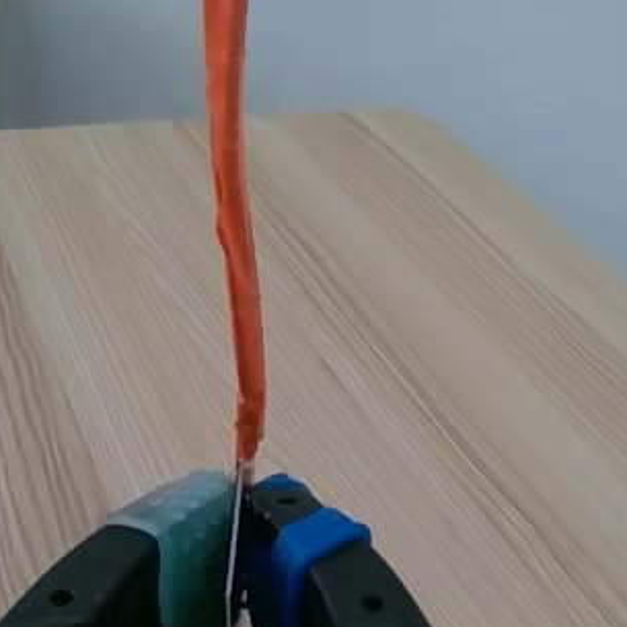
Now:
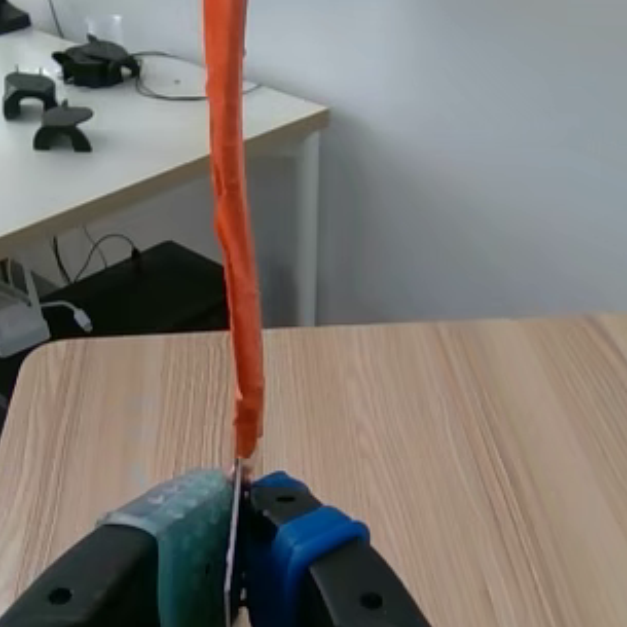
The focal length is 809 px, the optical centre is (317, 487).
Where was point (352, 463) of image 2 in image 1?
[127, 259]
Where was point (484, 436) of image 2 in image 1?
[270, 222]
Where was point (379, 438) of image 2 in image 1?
[151, 232]
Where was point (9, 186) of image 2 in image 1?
out of view
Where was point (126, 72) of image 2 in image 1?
out of view
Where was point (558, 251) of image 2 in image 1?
[267, 93]
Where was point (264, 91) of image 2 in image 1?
out of view
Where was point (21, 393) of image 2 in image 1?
out of view
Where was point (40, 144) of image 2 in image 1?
out of view
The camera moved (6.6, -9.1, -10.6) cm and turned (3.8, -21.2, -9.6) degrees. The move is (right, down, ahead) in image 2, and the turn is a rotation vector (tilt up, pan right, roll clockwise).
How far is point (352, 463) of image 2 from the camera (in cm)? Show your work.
Same point in image 1: (127, 259)
Lens distortion: small
With the camera's turn undone = (127, 259) rotated by (-3.8, 21.2, 9.6) degrees = (465, 315)
Parallax in y = 315 - 463 = -148 px
Pixels from centre = 315 - 487 = -172 px
Depth = (focal length · move down - pixels from centre · move ahead) / parallax = (809 · (-9.1) - (-172) · (-10.6)) / (-148) = (-7361.9 - 1823.2) / (-148) = -9185.1 / (-148) = 62.1 cm
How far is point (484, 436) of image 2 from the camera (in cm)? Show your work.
Same point in image 1: (270, 222)
Lens distortion: small
With the camera's turn undone = (270, 222) rotated by (-3.8, 21.2, 9.6) degrees = (618, 289)
Parallax in y = 289 - 436 = -147 px
Pixels from centre = 289 - 487 = -198 px
Depth = (focal length · move down - pixels from centre · move ahead) / parallax = (809 · (-9.1) - (-198) · (-10.6)) / (-147) = (-7361.9 - 2098.8) / (-147) = -9460.7 / (-147) = 64.4 cm
